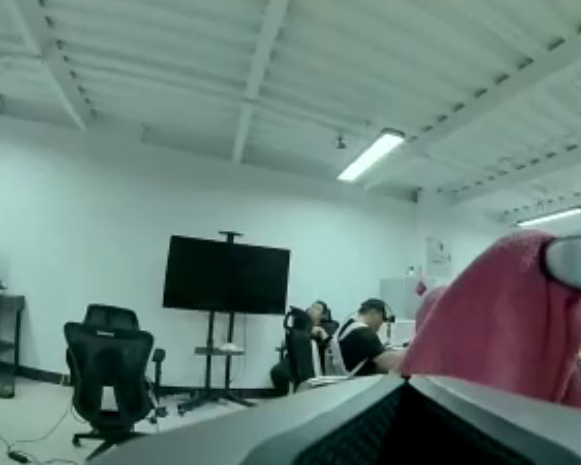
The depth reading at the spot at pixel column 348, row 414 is 7.8 centimeters.
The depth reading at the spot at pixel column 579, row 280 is 10.4 centimeters.
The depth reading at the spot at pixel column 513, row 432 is 5.4 centimeters.
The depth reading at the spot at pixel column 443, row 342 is 13.3 centimeters.
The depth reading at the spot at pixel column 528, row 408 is 6.1 centimeters.
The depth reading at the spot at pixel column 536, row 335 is 11.7 centimeters.
